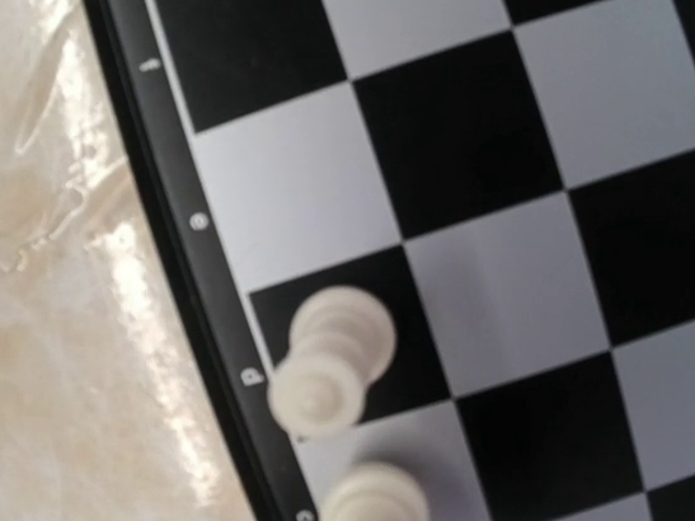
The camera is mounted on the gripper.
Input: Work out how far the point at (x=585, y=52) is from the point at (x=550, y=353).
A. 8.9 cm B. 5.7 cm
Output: B
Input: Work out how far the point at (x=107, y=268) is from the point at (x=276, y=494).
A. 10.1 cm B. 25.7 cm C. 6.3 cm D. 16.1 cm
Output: C
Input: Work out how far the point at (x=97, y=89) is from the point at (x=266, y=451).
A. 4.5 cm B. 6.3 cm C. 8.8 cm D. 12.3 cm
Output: C
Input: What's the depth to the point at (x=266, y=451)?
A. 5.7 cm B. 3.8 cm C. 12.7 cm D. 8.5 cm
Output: C
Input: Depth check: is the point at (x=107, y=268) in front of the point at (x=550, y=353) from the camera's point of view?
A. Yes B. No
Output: B
